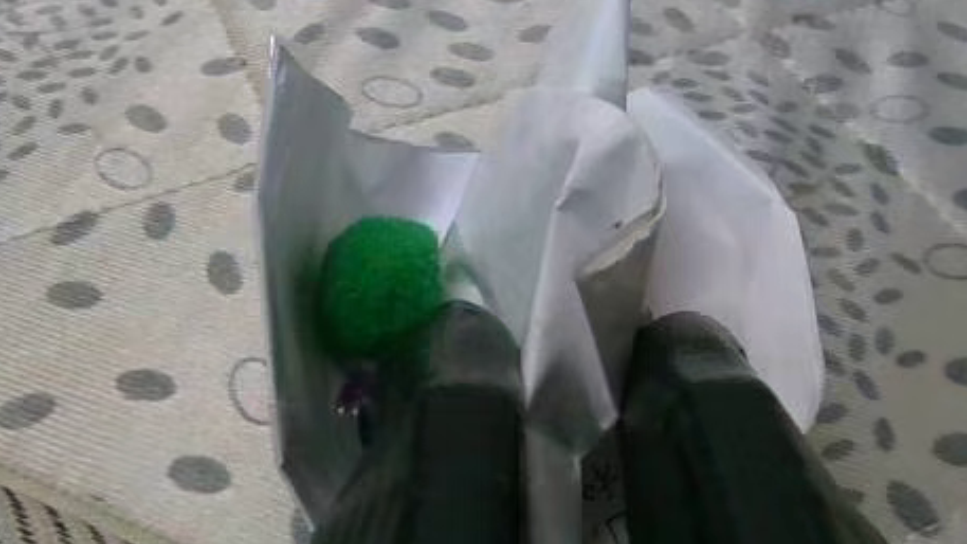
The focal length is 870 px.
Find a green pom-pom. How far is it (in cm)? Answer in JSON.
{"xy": [381, 267], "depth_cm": 10.7}
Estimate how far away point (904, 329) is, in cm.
13.9
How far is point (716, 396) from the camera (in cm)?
7.4
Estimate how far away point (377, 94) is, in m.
0.170
